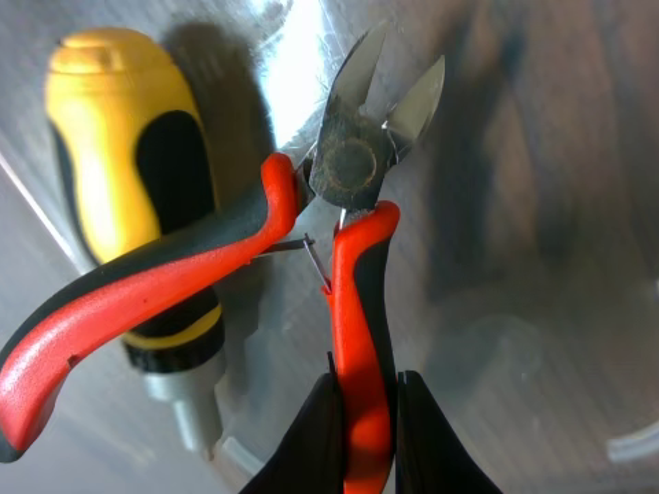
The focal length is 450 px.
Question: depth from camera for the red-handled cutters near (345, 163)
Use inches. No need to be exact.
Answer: Approximately 3 in

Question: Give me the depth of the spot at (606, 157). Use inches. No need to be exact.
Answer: Approximately 4 in

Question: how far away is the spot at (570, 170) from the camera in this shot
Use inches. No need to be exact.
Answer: Approximately 4 in

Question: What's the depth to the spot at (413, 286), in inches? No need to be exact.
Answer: Approximately 5 in

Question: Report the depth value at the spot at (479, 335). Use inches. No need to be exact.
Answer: Approximately 5 in

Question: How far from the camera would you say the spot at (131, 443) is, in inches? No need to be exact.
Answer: Approximately 7 in

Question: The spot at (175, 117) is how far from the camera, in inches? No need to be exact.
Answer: Approximately 4 in

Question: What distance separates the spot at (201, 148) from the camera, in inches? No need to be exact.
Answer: Approximately 4 in

